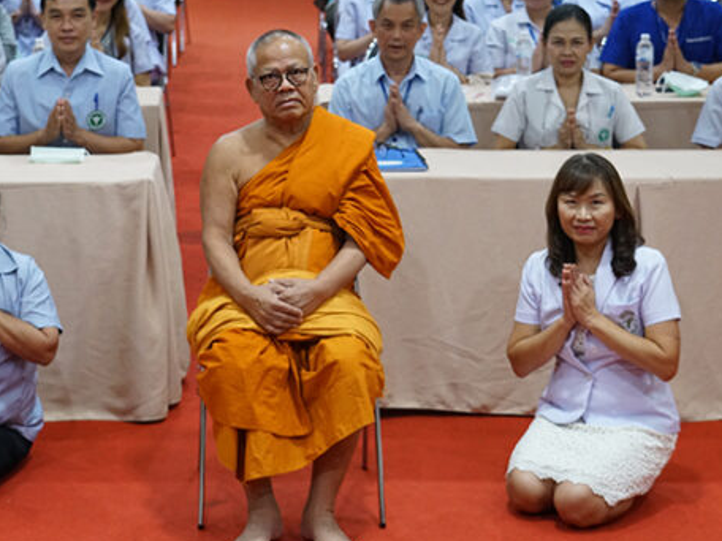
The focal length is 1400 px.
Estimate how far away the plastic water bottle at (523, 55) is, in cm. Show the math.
Endpoints: (525, 30), (523, 75)
Actual size ≈ 19.0 cm
Apparent size = √((525 - 523)² + (75 - 30)²) = 45 px
Depth = focal length × actual size / apparent size = 1400 × 19.0 / 45 = 591.1 cm
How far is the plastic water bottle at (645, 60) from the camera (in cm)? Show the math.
Endpoints: (644, 32), (645, 95)
Actual size ≈ 24.0 cm
Apparent size = √((645 - 644)² + (95 - 32)²) = 63 px
Depth = focal length × actual size / apparent size = 1400 × 24.0 / 63 = 533.3 cm
